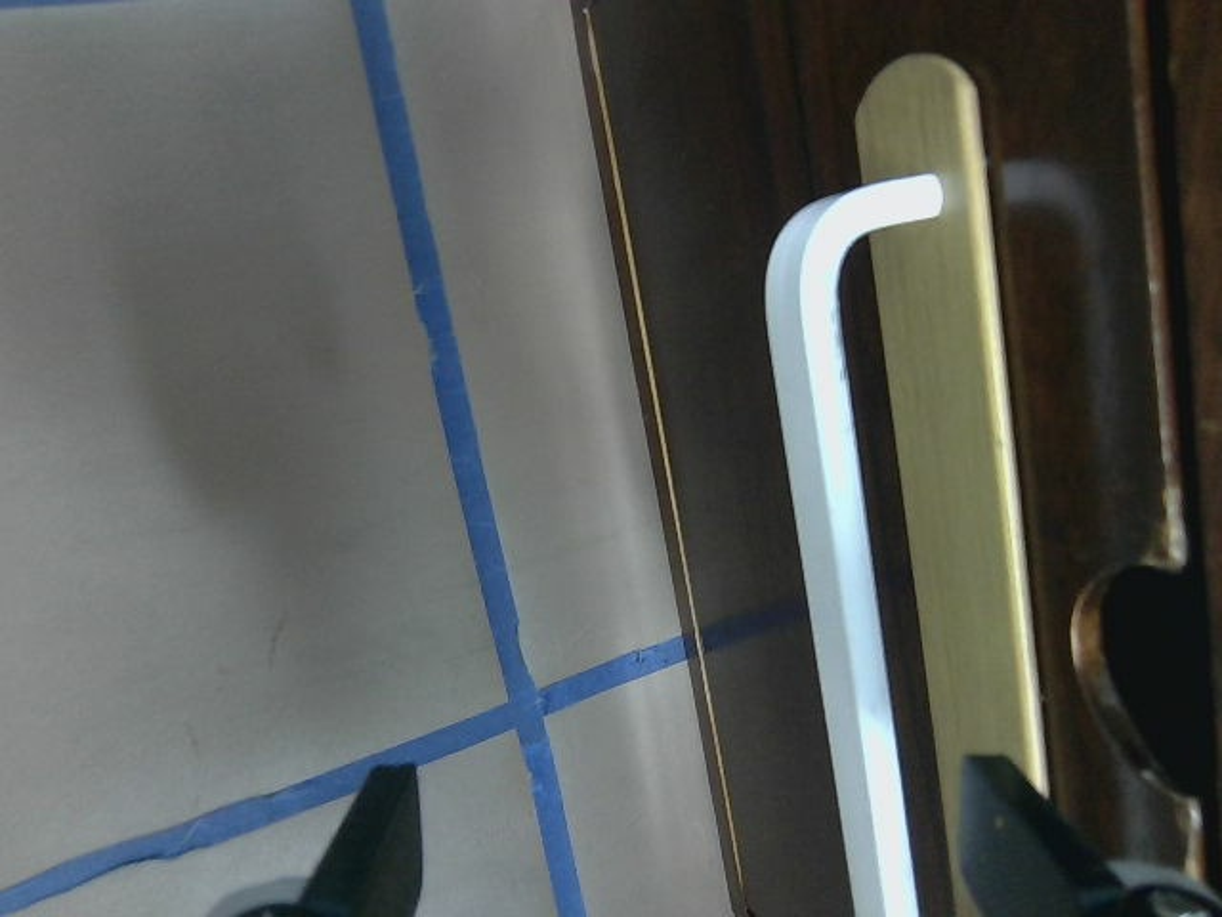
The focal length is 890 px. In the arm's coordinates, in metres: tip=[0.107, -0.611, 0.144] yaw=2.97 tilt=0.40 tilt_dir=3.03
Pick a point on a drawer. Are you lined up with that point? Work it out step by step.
Drawer: pixel (1087, 285)
Going straight down, the gripper lands at: (481, 600)
Gap right in the image ≈ 0.050 m
Gap up in the image ≈ 0.085 m
Image right, in the arm's axes = (cos(yaw), sin(yaw)) = (cos(2.97), sin(2.97)) = (-0.985, 0.171)
Image up, in the arm's axes = (-sin(yaw), cos(yaw)) = (-0.171, -0.985)
Move = gap right × image right + gap up × image up = 0.050 × (-0.985, 0.171) + 0.085 × (-0.171, -0.985) = (-0.064, -0.075) m
New position = tip + move = (0.107, -0.611) + (-0.064, -0.075) = (0.043, -0.686) m
Distance to move = √((-0.064)² + (-0.075)²) = 0.099 m
Lined up (within 0.02 m)? 0.099 ≥ 0.02, so no
